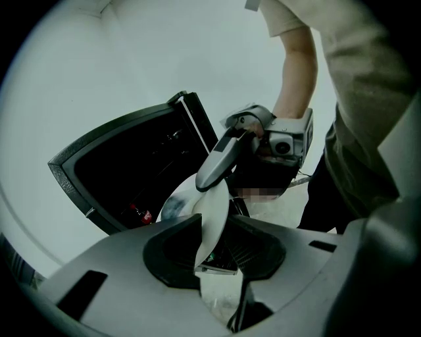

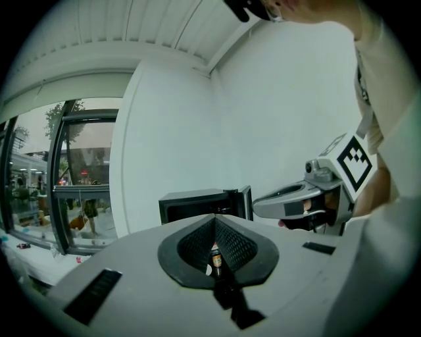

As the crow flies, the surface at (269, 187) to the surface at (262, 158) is nine inches.
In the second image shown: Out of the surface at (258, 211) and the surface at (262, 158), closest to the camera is the surface at (258, 211).
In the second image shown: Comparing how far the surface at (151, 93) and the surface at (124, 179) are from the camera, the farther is the surface at (151, 93).
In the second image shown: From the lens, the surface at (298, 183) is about six inches away.
